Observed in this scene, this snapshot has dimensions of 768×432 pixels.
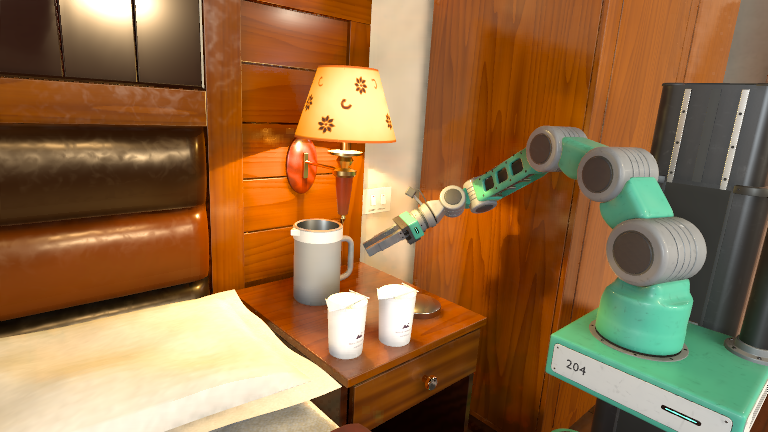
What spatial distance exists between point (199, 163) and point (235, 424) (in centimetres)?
57.7

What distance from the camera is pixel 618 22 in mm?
1179

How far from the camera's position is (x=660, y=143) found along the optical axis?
0.932m

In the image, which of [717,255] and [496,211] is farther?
[496,211]

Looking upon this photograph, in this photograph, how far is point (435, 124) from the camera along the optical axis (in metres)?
1.582

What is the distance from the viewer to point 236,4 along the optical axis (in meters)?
1.060

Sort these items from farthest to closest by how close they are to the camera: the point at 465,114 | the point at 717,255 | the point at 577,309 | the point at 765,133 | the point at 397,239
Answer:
the point at 465,114
the point at 577,309
the point at 397,239
the point at 717,255
the point at 765,133

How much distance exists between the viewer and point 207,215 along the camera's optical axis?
1.137 meters

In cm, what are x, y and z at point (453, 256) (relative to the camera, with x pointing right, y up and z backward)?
(24.2, -14.1, -159.0)

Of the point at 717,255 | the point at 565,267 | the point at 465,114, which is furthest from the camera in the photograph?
the point at 465,114

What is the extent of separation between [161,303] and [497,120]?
1.051m

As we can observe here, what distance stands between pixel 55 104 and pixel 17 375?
50.3cm

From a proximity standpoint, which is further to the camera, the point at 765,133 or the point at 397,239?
the point at 397,239

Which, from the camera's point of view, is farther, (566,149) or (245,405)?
(566,149)

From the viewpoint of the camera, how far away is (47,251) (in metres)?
0.875

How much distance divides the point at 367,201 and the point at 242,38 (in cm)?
63.6

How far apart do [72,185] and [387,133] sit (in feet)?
2.123

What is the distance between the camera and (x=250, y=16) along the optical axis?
43.37 inches

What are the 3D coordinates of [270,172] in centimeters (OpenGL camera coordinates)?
(-30.5, 11.7, -122.6)

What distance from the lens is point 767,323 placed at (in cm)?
77.3

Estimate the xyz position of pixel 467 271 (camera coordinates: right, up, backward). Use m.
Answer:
(0.284, -0.189, -1.552)

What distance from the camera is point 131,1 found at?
92.5 cm

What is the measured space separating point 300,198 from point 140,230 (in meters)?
0.439
